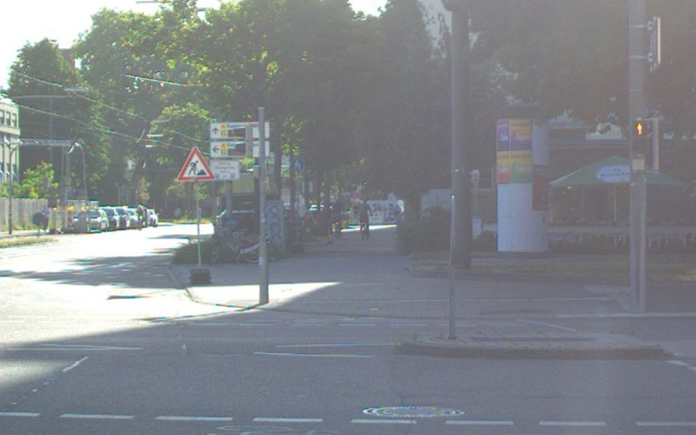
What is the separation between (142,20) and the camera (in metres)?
79.2

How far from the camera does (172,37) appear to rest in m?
79.3

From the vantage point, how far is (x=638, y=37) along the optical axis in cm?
4602

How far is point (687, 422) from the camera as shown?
59.9 feet

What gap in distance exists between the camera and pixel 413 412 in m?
19.1

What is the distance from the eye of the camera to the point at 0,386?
20939 mm

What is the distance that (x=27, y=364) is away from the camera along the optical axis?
23.8 metres

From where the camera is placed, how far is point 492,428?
18.0 metres

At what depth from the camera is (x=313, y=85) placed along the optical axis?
76684 mm

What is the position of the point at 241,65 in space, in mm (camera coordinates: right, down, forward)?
(-3367, -4796, 79551)

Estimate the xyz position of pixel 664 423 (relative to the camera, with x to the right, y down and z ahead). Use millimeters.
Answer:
(2335, 1512, 18318)
